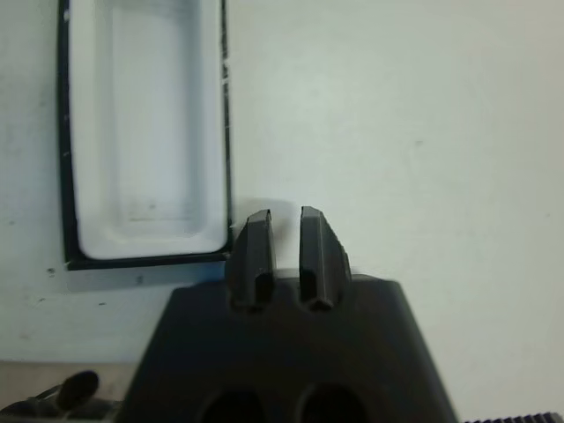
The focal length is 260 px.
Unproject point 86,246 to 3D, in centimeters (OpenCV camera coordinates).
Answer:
(-6.1, 0.6, 7.7)

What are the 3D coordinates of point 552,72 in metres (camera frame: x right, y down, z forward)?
(0.215, -0.126, 0.205)

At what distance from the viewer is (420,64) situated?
0.151 meters

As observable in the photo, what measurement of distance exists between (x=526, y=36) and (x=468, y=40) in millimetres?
75

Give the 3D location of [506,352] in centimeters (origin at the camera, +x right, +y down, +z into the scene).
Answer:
(16.0, 9.5, 19.2)

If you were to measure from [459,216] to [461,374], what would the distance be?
0.349 ft

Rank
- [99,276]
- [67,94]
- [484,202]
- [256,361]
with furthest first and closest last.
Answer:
[484,202]
[99,276]
[67,94]
[256,361]

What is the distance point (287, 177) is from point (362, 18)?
0.310 ft

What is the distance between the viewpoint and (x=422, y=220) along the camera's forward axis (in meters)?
0.156

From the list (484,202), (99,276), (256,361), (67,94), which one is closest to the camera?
(256,361)

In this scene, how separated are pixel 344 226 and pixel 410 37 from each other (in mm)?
115

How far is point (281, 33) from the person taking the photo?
0.118 m

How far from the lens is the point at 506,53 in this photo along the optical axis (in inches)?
7.13

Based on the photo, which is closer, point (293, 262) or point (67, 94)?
point (67, 94)

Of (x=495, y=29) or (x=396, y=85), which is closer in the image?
(x=396, y=85)

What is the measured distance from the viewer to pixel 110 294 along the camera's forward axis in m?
0.098

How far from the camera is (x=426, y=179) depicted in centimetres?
15.6

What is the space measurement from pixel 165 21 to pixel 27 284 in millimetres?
107

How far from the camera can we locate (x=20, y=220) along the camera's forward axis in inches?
3.41

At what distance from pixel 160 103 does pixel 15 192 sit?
58 mm

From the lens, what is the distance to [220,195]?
0.301ft

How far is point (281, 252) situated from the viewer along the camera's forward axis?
12.2cm

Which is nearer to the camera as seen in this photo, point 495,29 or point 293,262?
point 293,262
